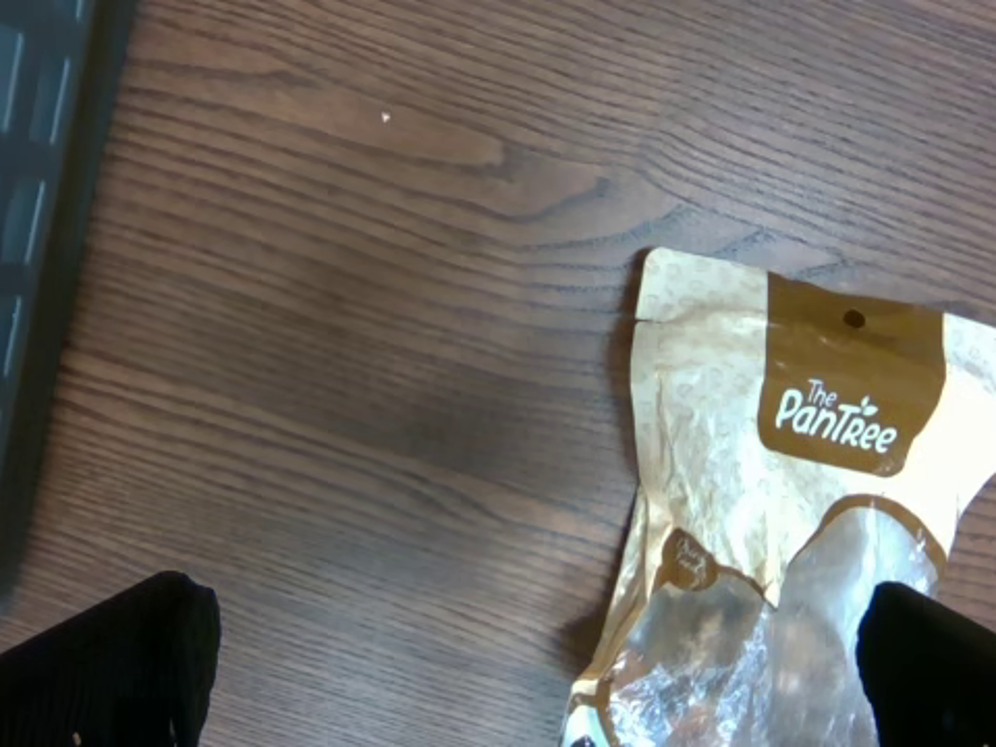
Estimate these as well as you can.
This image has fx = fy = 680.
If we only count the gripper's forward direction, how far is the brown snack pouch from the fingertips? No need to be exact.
130 mm

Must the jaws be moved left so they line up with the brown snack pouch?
no

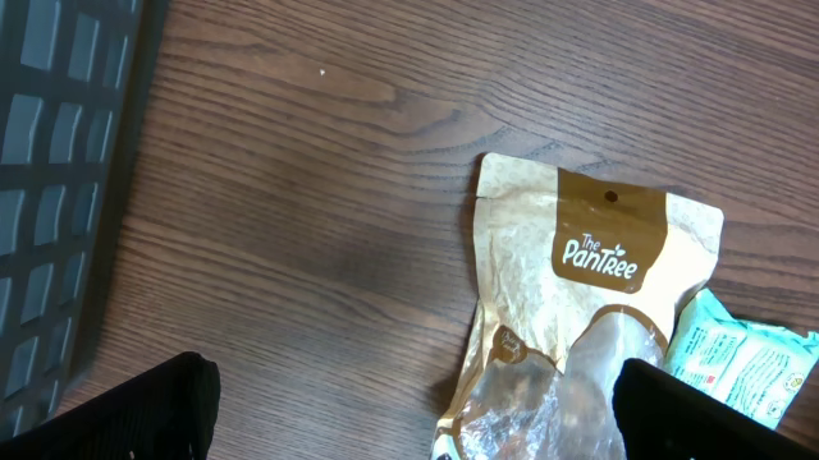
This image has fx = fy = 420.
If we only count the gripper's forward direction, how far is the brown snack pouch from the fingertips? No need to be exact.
130 mm

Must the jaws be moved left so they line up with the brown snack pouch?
no

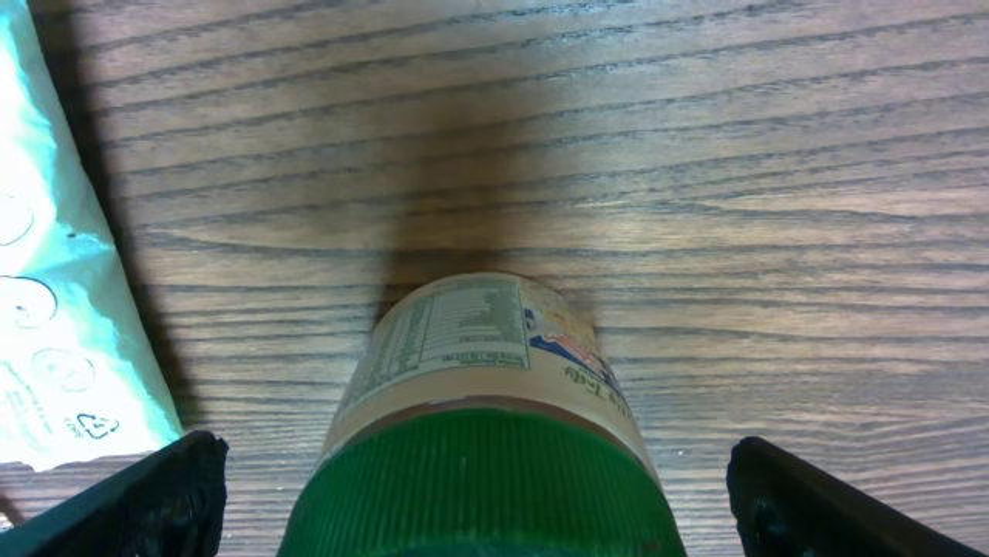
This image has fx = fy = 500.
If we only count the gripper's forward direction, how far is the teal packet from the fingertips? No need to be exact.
24 mm

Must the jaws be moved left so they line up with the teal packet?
yes

